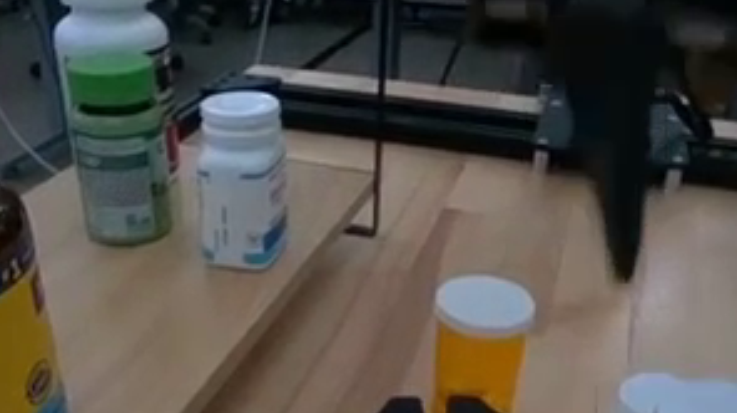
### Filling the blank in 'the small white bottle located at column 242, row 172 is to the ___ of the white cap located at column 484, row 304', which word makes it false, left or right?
right

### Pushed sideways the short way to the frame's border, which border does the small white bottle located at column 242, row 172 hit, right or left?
left

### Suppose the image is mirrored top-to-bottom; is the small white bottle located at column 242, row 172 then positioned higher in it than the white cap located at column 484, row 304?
no

